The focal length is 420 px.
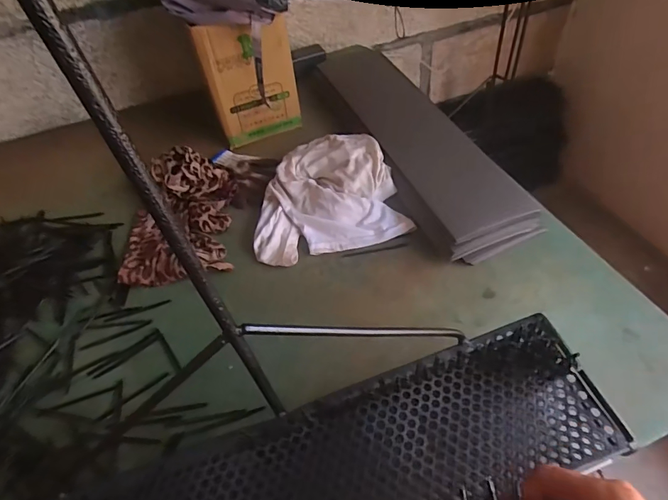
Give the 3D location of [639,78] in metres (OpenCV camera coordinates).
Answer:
(1.011, -0.567, 1.386)

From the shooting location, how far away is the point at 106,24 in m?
0.88

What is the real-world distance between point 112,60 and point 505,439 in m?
1.04

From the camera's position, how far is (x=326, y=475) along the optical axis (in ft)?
1.27

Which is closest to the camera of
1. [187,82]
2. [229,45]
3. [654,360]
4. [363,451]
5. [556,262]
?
[363,451]

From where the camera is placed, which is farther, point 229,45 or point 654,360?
point 229,45

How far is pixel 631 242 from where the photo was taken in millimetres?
1341

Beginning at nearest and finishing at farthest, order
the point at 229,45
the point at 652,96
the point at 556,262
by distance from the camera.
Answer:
the point at 556,262 → the point at 229,45 → the point at 652,96

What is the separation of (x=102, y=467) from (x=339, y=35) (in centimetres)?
105.8

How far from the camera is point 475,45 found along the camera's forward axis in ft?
4.21

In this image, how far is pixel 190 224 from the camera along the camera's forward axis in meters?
0.69

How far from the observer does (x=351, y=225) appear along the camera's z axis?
2.220 ft

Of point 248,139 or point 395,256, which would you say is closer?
point 395,256

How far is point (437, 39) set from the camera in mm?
1229

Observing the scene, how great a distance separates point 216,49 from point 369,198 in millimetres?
361

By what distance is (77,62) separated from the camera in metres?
0.16

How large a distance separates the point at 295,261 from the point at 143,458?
1.060 ft

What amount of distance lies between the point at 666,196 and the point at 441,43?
2.960ft

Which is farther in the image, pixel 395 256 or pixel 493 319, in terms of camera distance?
pixel 395 256

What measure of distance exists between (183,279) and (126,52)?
627 millimetres

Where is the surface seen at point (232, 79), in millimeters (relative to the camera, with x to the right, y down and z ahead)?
(-182, -306, 757)

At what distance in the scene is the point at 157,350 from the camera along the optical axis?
1.872 feet

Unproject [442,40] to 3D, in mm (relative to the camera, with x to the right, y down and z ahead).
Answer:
(319, -618, 1238)
